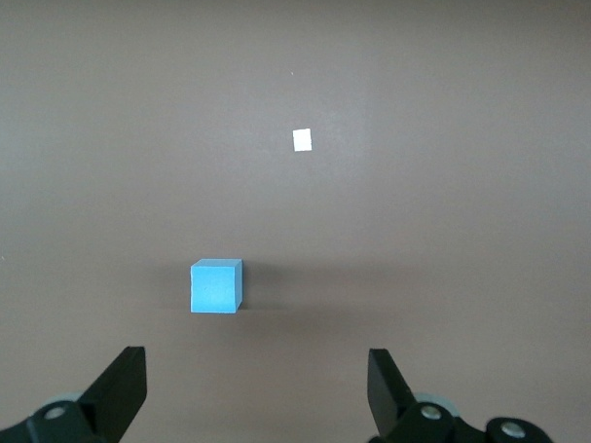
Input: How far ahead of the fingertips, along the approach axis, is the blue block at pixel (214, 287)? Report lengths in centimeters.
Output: 31.8 centimeters
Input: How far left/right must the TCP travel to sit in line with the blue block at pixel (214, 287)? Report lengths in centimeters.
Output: left by 7.8 centimeters
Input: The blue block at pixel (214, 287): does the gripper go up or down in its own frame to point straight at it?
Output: down
